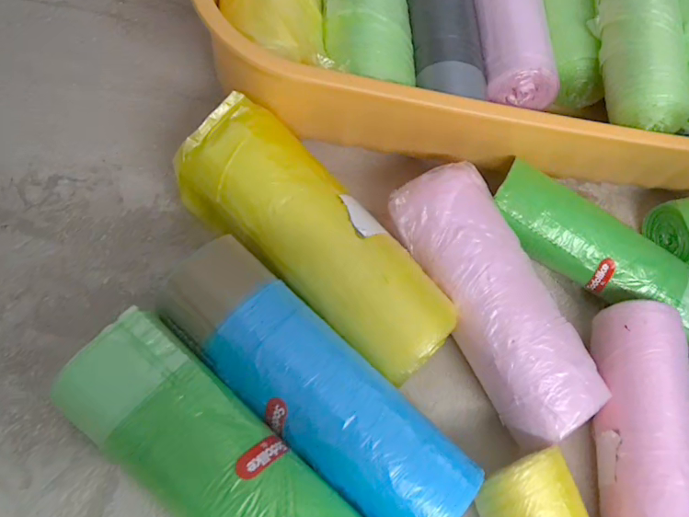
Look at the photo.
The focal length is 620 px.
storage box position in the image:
496,135
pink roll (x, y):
652,457
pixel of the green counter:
not found
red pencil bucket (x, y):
not in the image
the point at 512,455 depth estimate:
293 mm
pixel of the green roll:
602,269
